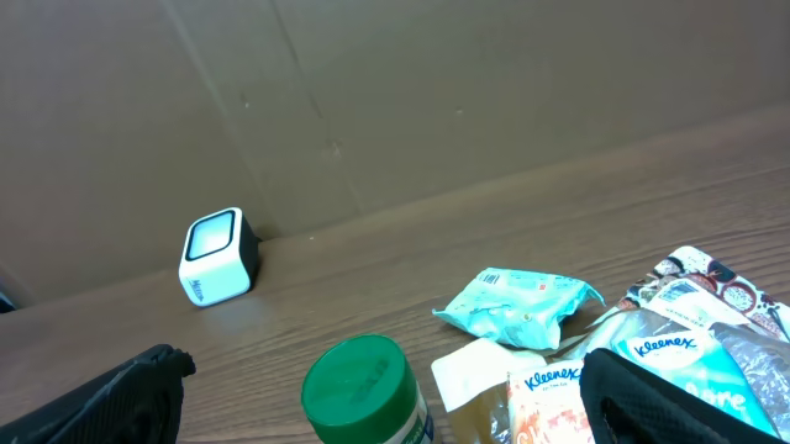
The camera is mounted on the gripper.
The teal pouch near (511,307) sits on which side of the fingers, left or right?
Right
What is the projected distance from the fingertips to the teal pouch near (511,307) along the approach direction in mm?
Approximately 186 millimeters
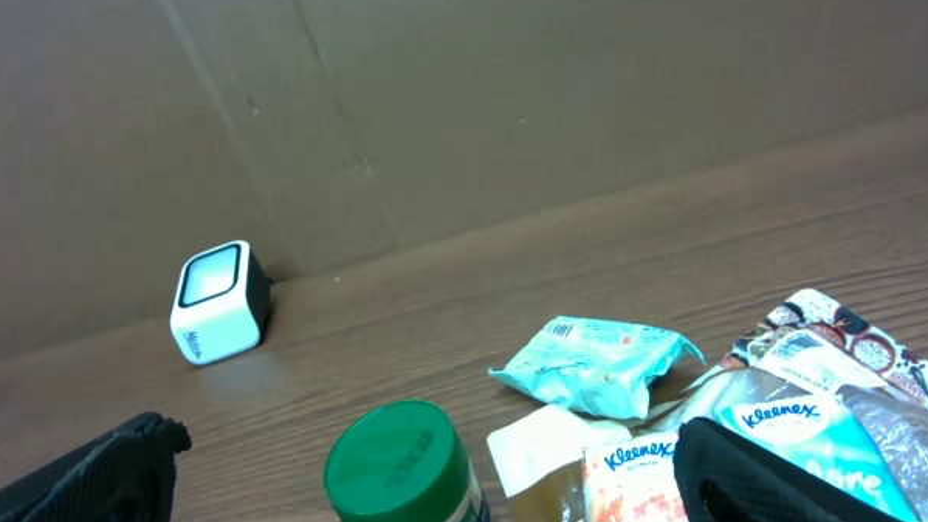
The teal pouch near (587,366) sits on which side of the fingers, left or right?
Right
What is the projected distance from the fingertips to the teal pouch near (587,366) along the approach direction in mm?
Approximately 187 millimeters
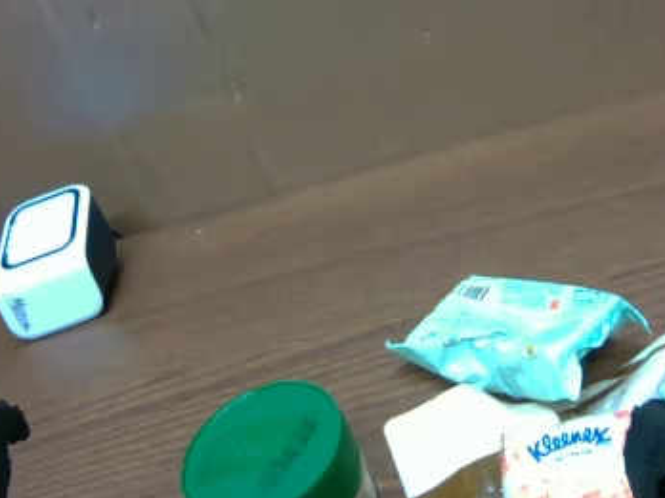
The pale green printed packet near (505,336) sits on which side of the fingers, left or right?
Right
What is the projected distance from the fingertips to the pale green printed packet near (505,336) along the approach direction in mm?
Approximately 188 millimeters
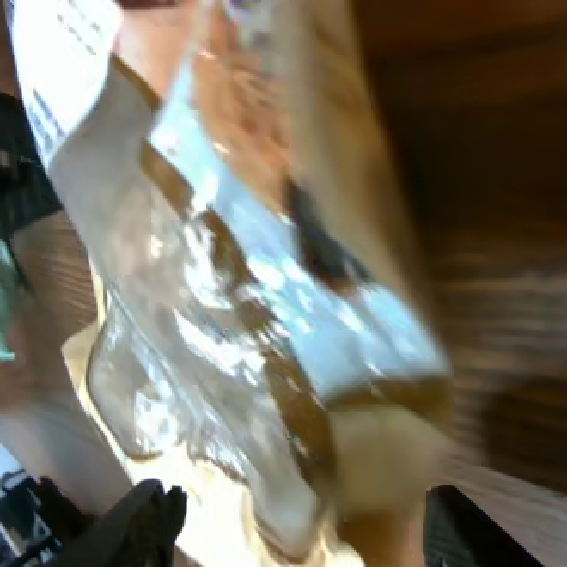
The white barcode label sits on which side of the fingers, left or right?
Left
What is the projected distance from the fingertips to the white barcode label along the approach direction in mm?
Approximately 30 millimeters
